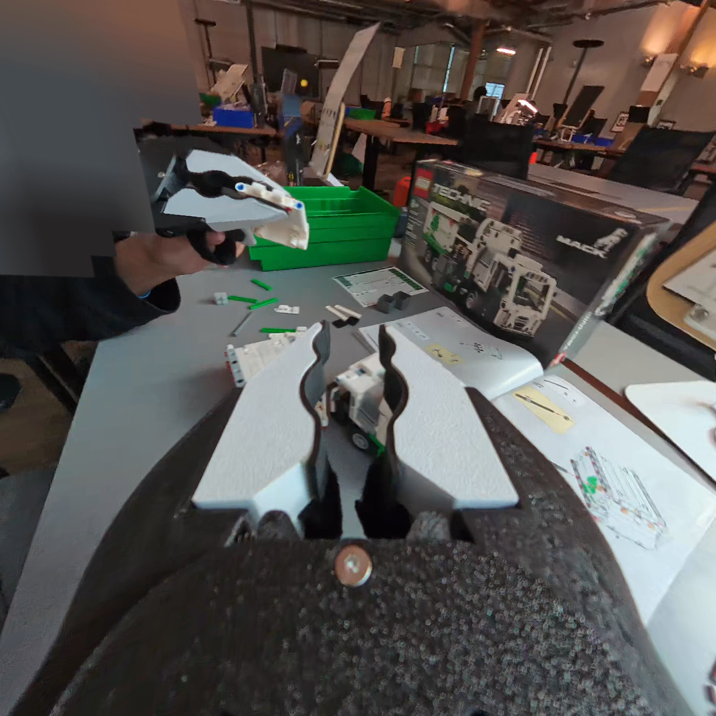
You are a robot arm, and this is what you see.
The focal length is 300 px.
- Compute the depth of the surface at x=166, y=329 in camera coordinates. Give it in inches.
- About 16.5 in.
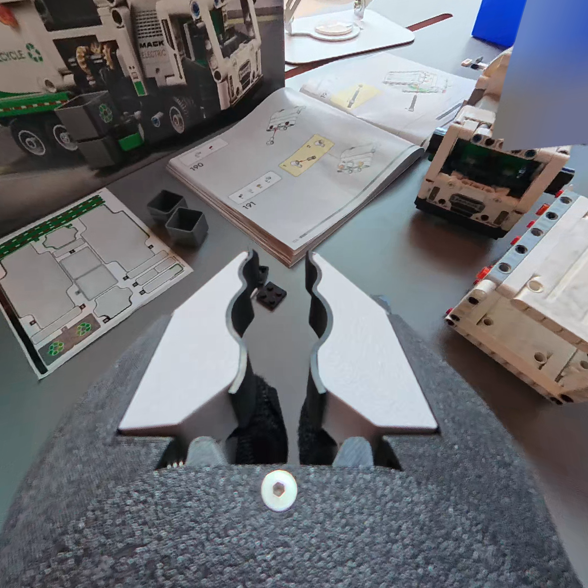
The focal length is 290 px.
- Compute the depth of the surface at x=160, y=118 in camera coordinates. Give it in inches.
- About 10.8 in.
